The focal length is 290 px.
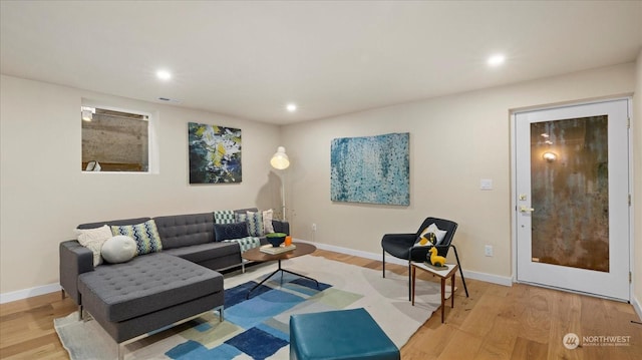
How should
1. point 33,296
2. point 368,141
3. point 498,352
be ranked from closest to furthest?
point 498,352, point 33,296, point 368,141

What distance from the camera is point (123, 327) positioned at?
2.07m

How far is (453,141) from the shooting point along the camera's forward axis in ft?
12.9

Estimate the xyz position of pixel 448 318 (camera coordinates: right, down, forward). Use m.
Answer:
(1.18, 1.28, 2.71)

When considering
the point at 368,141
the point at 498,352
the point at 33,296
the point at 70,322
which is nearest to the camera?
the point at 498,352

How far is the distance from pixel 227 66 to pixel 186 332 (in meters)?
2.46

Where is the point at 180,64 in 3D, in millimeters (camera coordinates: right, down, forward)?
(-1364, -1116, 2832)

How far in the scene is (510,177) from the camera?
11.6 ft

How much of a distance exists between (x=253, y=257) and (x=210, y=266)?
0.88 metres

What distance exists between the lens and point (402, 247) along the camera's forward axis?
3438 millimetres

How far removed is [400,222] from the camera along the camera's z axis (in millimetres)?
4402

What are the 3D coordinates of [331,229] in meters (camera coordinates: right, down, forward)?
(0.19, 0.88, 5.26)

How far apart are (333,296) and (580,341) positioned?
2.10 m

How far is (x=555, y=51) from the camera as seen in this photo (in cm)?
260

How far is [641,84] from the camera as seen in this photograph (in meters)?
2.58

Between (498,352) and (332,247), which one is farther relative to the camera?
(332,247)

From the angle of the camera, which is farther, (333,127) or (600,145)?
(333,127)

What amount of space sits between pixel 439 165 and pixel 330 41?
2462 mm

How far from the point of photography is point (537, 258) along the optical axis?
11.3 ft

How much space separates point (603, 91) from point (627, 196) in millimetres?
1080

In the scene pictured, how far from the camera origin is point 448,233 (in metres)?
3.28

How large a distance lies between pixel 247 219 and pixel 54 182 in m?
2.29

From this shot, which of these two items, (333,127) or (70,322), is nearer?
(70,322)
